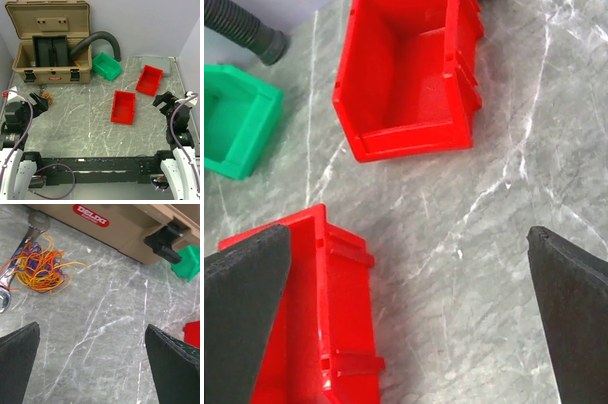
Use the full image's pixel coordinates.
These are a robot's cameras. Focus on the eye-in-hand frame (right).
From the tips of the fingers, how far is it to the red bins seen at (411,61) (meters)? Tell me briefly.
About 0.342 m from the red bins seen at (411,61).
